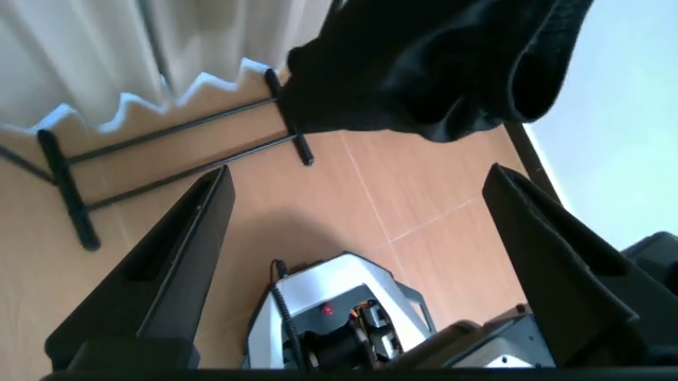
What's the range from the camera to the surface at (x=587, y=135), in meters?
1.411
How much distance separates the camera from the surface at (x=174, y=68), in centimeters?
103.5
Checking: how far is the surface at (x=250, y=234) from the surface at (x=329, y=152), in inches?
17.5
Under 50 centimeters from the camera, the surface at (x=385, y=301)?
no
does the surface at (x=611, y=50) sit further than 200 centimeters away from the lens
no
